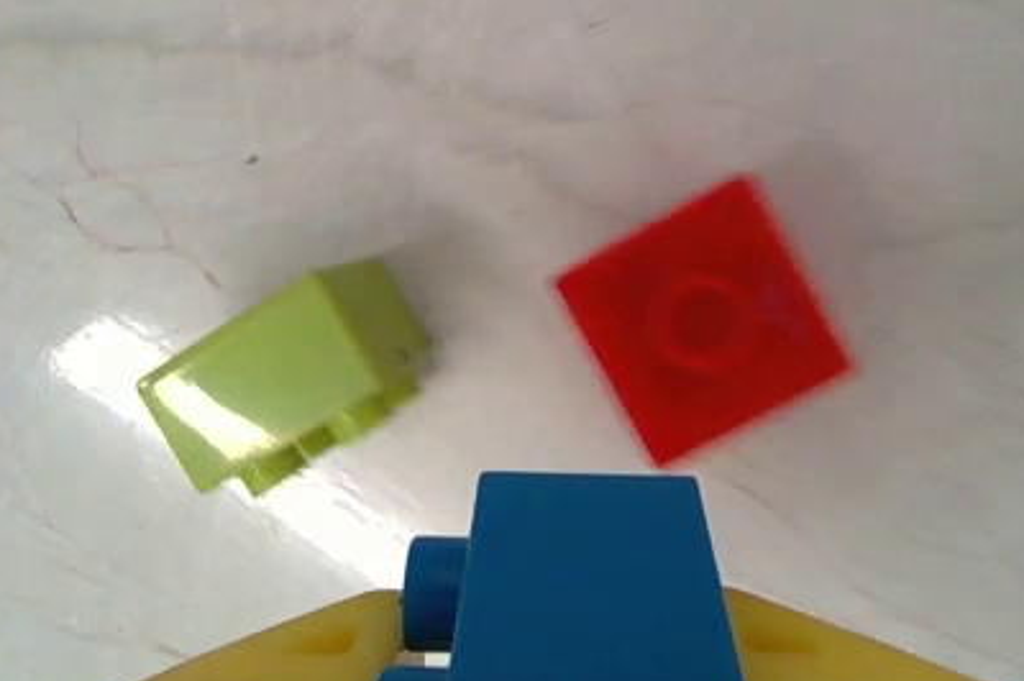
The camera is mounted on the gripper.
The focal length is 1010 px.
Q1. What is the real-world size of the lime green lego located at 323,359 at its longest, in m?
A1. 0.043 meters

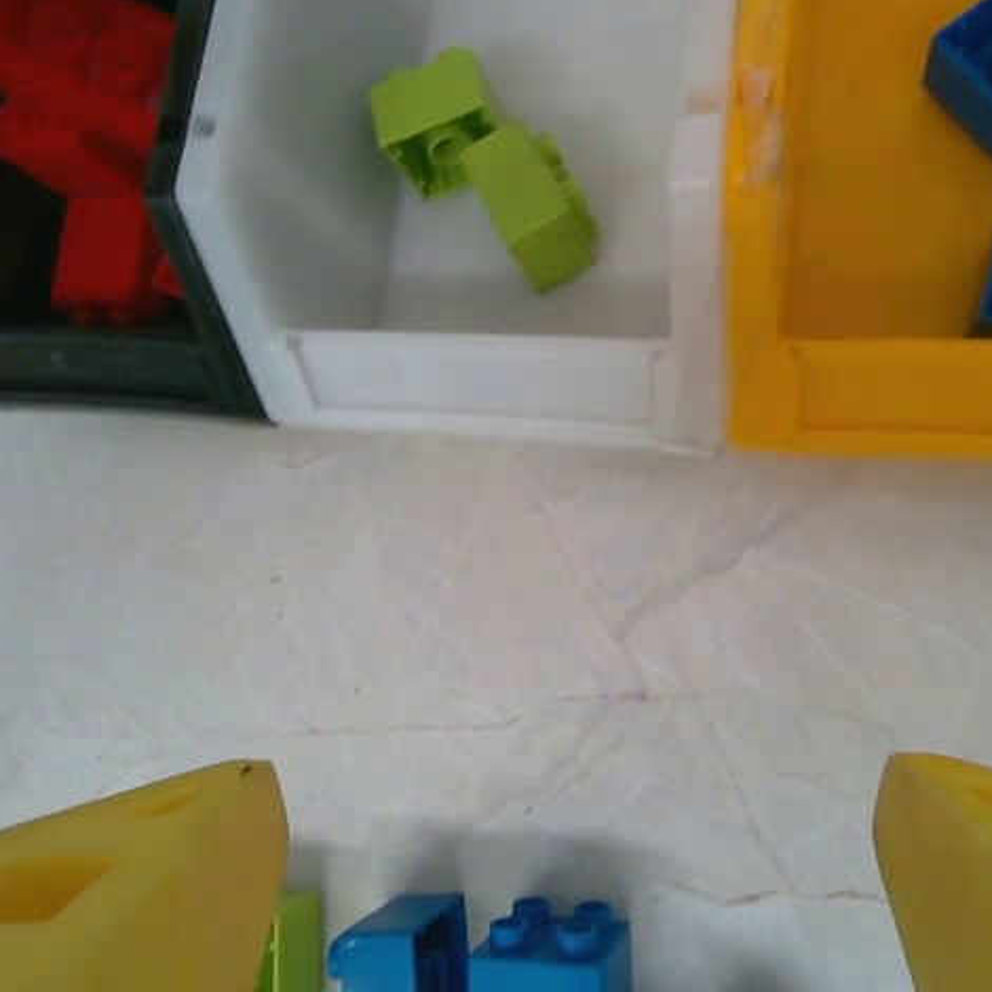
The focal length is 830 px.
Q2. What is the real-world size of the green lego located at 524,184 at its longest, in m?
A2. 0.043 meters

